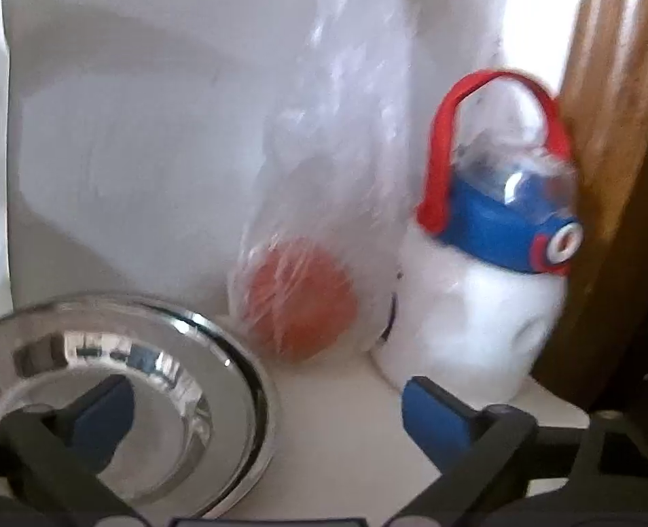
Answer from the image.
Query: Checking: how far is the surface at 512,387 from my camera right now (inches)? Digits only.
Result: 11.4
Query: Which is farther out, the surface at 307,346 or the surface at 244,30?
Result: surface at 307,346
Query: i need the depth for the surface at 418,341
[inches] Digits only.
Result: 10.8
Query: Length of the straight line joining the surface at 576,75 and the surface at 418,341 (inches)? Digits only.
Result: 8.3
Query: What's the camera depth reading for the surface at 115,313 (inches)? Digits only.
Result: 10.4
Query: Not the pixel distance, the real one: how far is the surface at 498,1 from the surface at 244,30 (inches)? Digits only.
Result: 8.2
